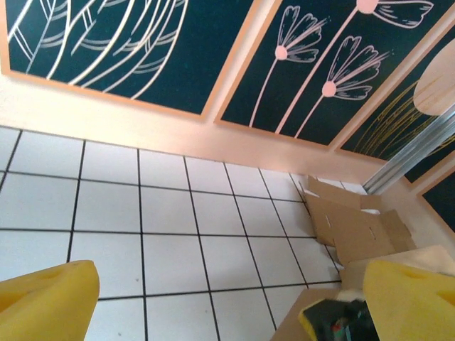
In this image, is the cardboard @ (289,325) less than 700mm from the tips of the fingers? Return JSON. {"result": true}
